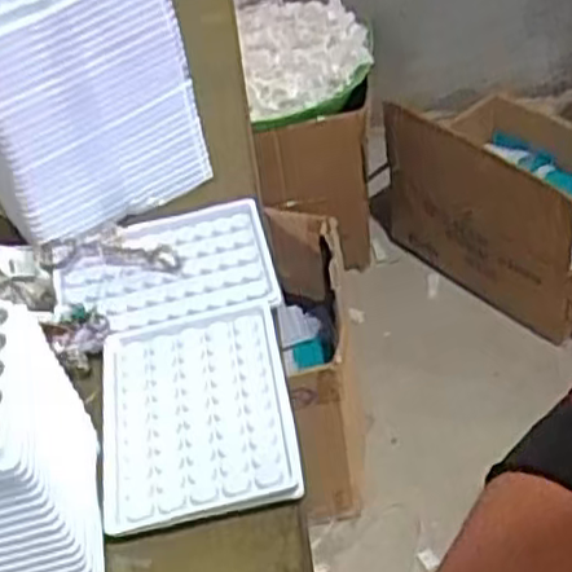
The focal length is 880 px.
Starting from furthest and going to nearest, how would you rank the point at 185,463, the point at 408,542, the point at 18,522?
the point at 408,542 > the point at 185,463 > the point at 18,522

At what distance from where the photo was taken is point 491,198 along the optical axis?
54.38 inches

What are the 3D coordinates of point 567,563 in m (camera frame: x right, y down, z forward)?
(0.100, 0.098, 0.302)

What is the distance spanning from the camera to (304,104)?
1348mm

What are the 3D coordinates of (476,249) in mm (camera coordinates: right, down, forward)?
(304, -59, 1394)

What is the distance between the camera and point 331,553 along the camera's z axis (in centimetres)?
117.3

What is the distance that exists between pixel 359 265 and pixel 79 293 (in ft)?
3.382

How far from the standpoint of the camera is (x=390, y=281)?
4.982ft

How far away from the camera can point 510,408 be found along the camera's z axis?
1.314 meters

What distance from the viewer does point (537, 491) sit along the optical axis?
33.1cm

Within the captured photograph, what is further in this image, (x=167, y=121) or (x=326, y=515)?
(x=326, y=515)

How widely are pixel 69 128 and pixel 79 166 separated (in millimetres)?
24

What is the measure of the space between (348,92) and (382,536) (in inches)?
26.34

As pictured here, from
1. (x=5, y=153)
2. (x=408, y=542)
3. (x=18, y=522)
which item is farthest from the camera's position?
(x=408, y=542)

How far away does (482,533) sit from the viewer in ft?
1.078

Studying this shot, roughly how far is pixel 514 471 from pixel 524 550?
4.5cm

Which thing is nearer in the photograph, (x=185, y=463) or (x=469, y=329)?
(x=185, y=463)

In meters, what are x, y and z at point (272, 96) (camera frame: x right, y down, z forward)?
(-0.019, -0.288, 1.372)

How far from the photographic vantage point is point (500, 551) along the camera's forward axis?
1.033 feet

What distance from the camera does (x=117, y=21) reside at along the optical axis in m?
0.526

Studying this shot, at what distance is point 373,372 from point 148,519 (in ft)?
3.288

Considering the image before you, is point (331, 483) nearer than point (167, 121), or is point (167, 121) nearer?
point (167, 121)

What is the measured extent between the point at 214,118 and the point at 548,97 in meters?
1.006
